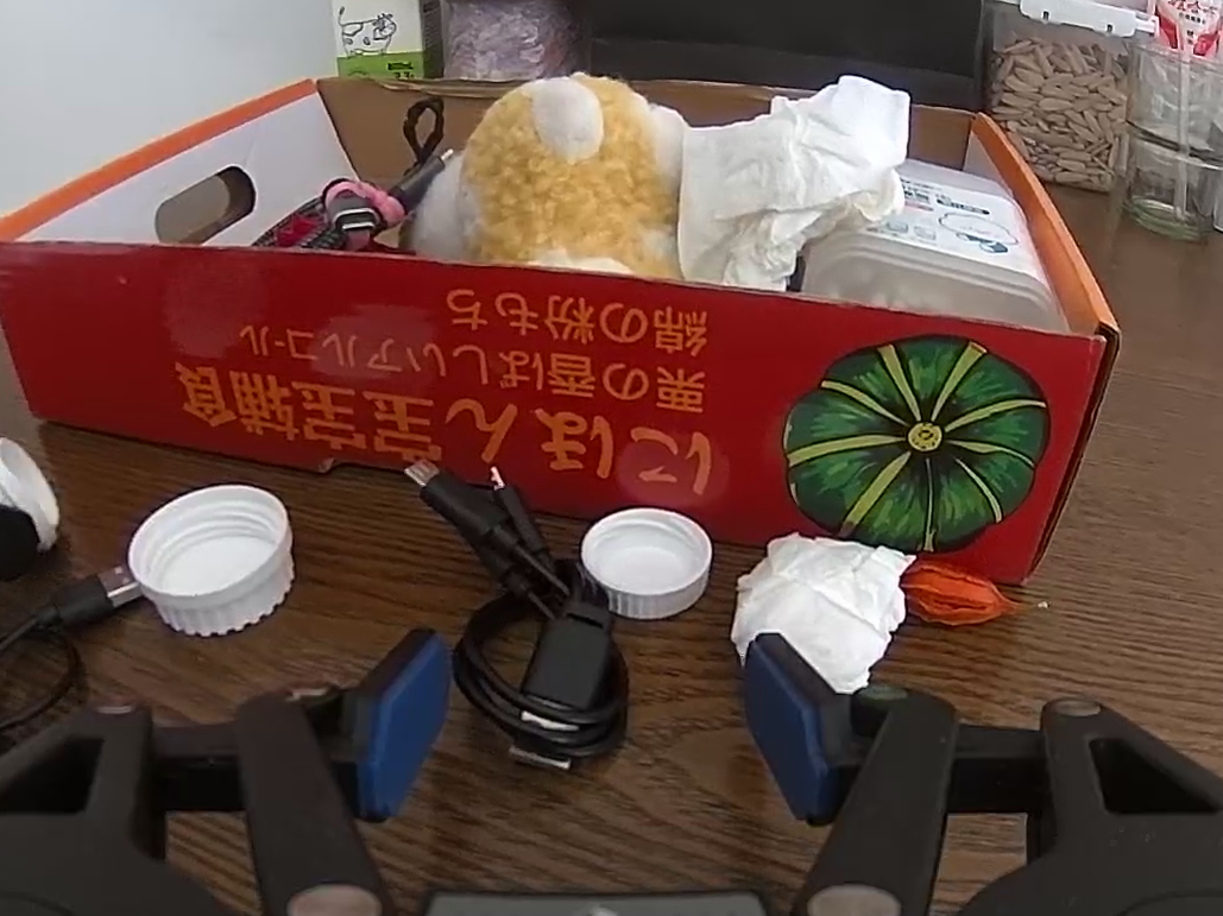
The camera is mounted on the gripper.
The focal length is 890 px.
Q1. Dragging the crumpled tissue to the right in the image: toward the centre or away from the centre?
A1. Away from the centre.

Q2. Reading the image from its top edge downward, does the yellow plush toy come before the crumpled tissue?
A2. Yes.

Q3. Starting a slow upward pan at the bottom of the picture, which would a viewer see before the other: the yellow plush toy or the crumpled tissue?
A3. The crumpled tissue.

